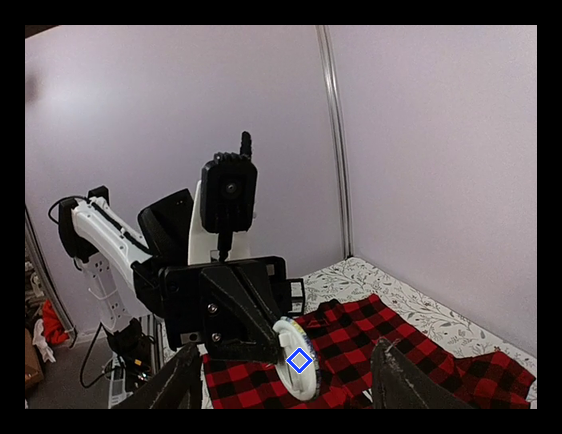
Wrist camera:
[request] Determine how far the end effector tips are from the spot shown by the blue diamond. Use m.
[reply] around 0.01 m
